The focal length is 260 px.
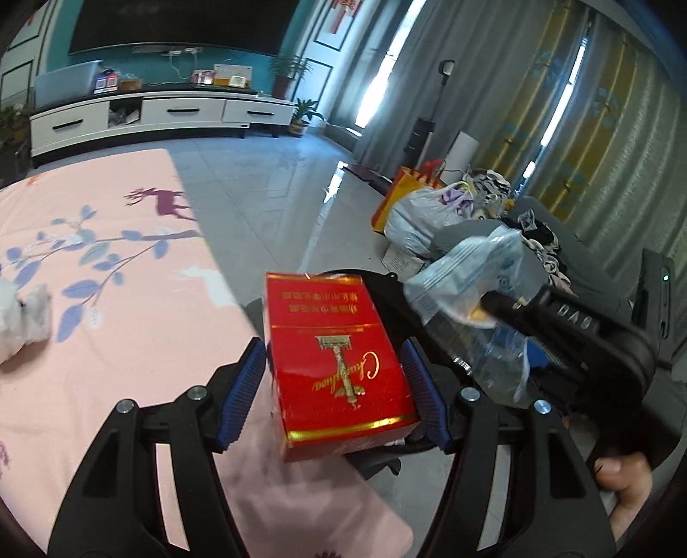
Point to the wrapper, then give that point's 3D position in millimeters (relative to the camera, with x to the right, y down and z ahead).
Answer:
(472, 283), at (90, 5, 153)

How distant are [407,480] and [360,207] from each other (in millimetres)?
1332

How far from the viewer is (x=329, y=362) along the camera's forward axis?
4.14 inches

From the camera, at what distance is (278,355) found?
0.339 ft

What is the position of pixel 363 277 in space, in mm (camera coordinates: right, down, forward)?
(37, 2, 320)

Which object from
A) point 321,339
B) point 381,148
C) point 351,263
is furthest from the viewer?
point 381,148

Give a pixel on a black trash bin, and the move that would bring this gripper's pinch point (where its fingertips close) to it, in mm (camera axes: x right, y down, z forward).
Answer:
[387,296], offset (68, -9, 199)

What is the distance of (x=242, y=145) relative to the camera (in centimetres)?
161.0

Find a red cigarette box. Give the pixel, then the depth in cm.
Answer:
(335,361), 10.6 cm

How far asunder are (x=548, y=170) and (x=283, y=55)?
7.011 ft

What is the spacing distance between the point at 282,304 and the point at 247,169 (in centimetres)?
146.9

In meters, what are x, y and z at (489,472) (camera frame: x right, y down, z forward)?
(0.037, 0.046, 0.041)

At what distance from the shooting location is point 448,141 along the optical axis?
1574 millimetres

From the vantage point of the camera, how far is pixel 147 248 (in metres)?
0.230

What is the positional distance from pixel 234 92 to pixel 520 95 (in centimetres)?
195.2

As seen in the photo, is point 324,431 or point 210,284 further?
point 210,284

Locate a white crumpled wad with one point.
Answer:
(22, 318)

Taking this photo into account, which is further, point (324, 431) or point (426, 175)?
point (426, 175)

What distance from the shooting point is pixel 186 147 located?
1348 millimetres

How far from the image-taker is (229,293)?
0.770 feet

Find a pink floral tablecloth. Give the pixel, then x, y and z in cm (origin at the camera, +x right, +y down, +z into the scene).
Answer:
(107,279), at (-21.6, 0.3, 18.4)

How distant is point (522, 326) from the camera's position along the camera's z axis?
12.8 centimetres
